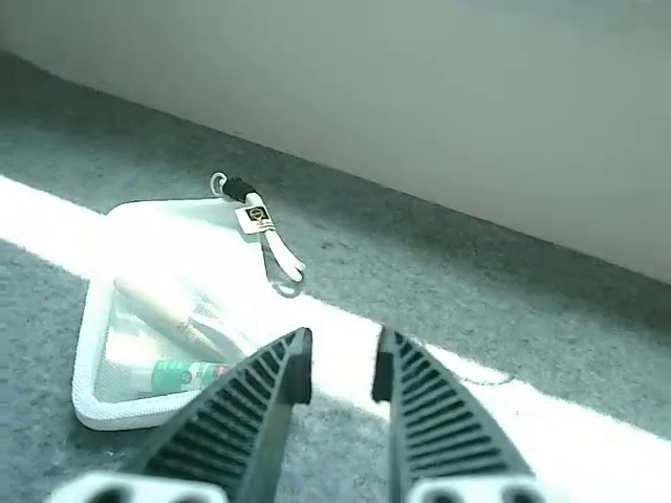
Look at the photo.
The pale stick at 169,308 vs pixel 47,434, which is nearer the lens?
pixel 47,434

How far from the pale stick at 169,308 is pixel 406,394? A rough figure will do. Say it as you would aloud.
twenty-nine centimetres

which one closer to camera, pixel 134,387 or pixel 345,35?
pixel 134,387

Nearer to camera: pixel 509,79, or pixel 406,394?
pixel 406,394

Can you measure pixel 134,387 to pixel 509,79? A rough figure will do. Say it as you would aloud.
thirty-nine centimetres

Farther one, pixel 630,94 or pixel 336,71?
pixel 336,71

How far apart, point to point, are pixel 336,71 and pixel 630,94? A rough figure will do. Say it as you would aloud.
twenty-seven centimetres

